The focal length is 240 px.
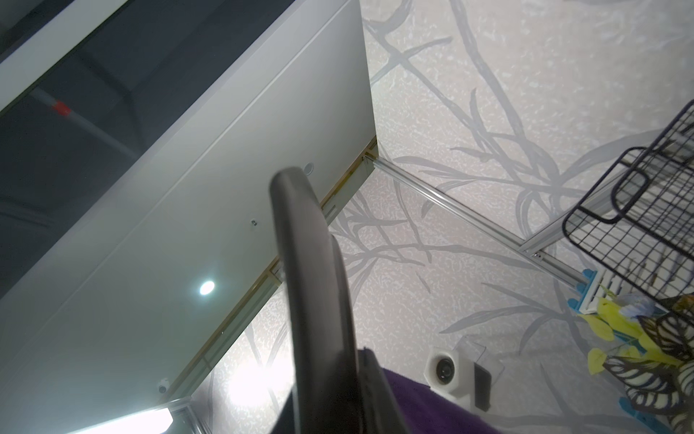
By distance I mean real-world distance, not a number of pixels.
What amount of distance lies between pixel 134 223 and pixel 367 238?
145.3 cm

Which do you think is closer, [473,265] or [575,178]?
[575,178]

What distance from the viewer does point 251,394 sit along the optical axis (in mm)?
775

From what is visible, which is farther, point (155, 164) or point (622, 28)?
point (155, 164)

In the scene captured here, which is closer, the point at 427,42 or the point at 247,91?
the point at 427,42

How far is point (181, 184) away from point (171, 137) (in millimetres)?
287

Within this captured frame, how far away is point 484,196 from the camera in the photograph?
691 millimetres

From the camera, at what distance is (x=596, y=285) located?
498mm

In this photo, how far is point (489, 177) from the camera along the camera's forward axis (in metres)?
0.624

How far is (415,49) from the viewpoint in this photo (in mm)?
499

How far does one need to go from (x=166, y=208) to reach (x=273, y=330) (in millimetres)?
1205

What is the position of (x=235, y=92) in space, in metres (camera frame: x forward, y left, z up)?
(1.504, 0.642, 0.728)

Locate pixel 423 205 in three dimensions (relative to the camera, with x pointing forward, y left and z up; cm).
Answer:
(86.0, -29.6, 4.2)

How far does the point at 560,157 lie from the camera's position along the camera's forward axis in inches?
18.10

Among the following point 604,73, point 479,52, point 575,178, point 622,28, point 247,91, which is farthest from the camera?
point 247,91

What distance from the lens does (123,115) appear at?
170.8 centimetres

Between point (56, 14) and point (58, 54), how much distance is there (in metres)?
0.123

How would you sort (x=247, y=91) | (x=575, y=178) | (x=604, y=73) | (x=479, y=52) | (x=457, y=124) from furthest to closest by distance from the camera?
(x=247, y=91), (x=457, y=124), (x=575, y=178), (x=479, y=52), (x=604, y=73)

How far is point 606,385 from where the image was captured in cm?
58.4

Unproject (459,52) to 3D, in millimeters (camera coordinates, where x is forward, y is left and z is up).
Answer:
(445, -220, 283)

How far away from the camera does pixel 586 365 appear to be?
0.606 meters

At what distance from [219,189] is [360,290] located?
1.393m

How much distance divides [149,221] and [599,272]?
1.999 metres
